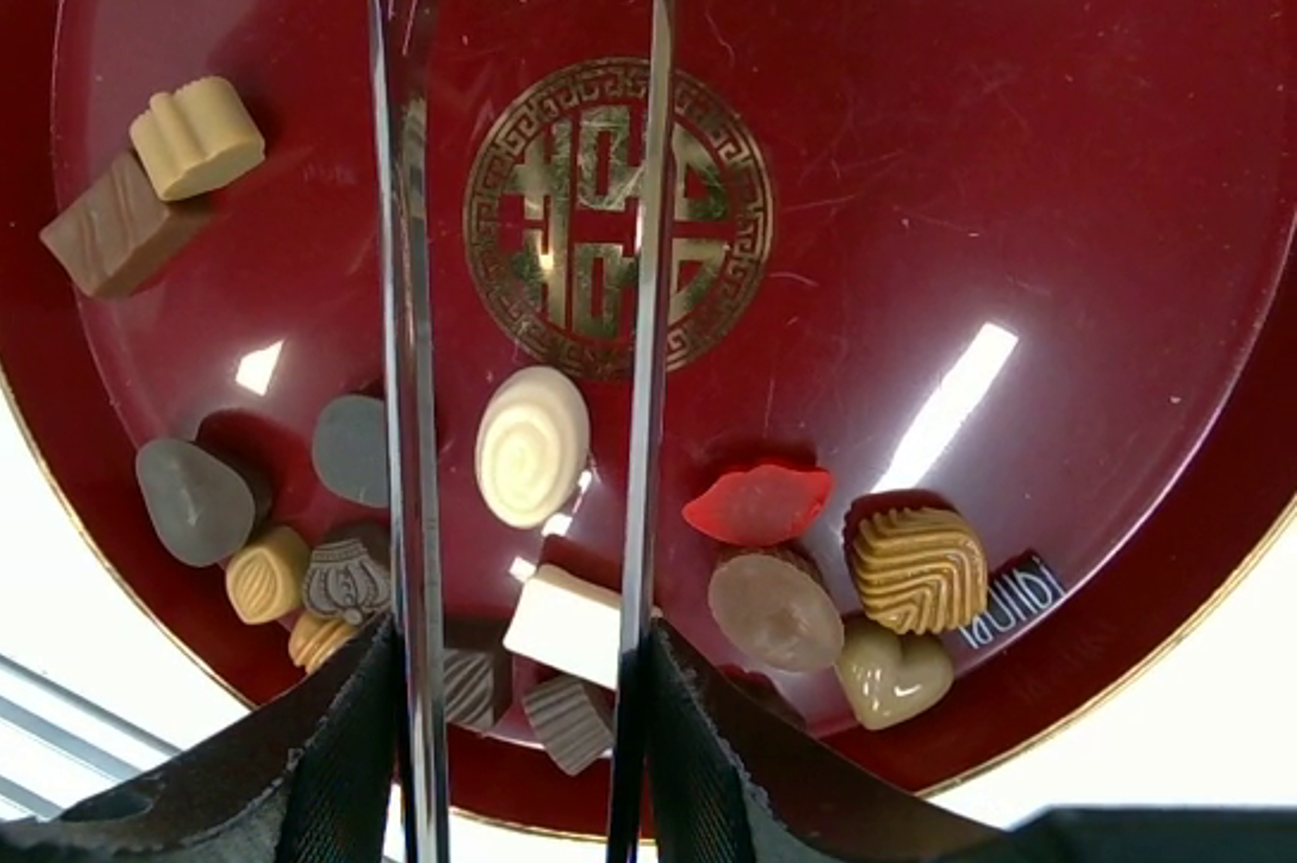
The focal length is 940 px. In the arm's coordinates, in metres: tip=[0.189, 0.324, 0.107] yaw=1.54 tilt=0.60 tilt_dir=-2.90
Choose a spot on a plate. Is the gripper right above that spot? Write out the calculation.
Plate: at (988, 191)
Where the gripper would land: (593, 501)
Gap right in the picture ~ 0.083 m
Gap up in the picture ~ 0.073 m
Picture right, in the arm's axes = (cos(yaw), sin(yaw)) = (cos(1.54), sin(1.54)) = (0.031, 1.000)
Picture up, in the arm's axes = (-sin(yaw), cos(yaw)) = (-1.000, 0.031)
Move = gap right * picture right + gap up * picture up = 0.083 * (0.031, 1.000) + 0.073 * (-1.000, 0.031) = (-0.070, 0.085) m
Target = tip + move = (0.189, 0.324) + (-0.070, 0.085) = (0.119, 0.409) m
Distance to move = sqrt((-0.070)**2 + 0.085**2) = 0.110 m
Lined up (within 0.02 m)? 0.110 >= 0.02, so no
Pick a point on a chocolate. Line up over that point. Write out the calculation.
Chocolate: at (118, 234)
Where the gripper would land: (593, 501)
Gap right in the picture ~ -0.110 m
Gap up in the picture ~ 0.063 m
Picture right, in the arm's axes = (cos(yaw), sin(yaw)) = (cos(1.54), sin(1.54)) = (0.031, 1.000)
Picture up, in the arm's axes = (-sin(yaw), cos(yaw)) = (-1.000, 0.031)
Move = gap right * picture right + gap up * picture up = -0.110 * (0.031, 1.000) + 0.063 * (-1.000, 0.031) = (-0.066, -0.108) m
Target = tip + move = (0.189, 0.324) + (-0.066, -0.108) = (0.123, 0.216) m
Distance to move = sqrt((-0.066)**2 + (-0.108)**2) = 0.127 m
Lined up before the move (within 0.02 m)? 0.127 >= 0.02, so no
